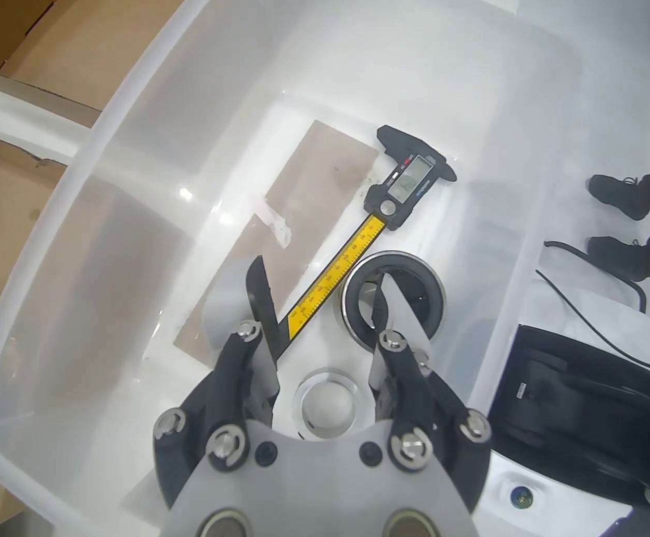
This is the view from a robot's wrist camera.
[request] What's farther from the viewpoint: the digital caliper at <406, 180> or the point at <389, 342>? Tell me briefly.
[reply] It's the digital caliper at <406, 180>.
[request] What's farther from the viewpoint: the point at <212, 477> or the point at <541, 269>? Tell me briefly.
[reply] It's the point at <541, 269>.
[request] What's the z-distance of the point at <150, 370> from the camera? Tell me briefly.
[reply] Somewhere near 17.8 cm.
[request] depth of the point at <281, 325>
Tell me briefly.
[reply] About 17.7 cm.
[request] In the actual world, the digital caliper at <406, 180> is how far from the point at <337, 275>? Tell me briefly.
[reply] 9.0 cm
